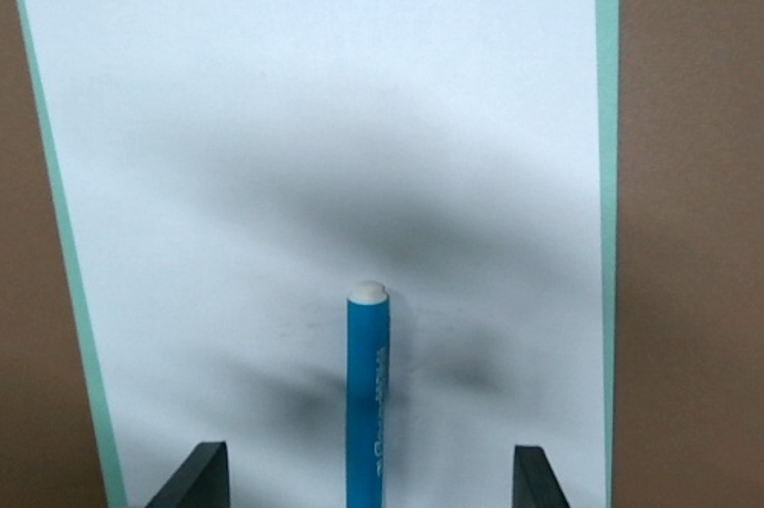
Tool tip moves 30 mm along its heading. Still short of the marker located at column 365, row 405 afterwards? True or false?
Answer: true
How much lateral travel brings the tool tip in line with the marker located at column 365, row 405? No need to be exact.
Answer: 8 mm left
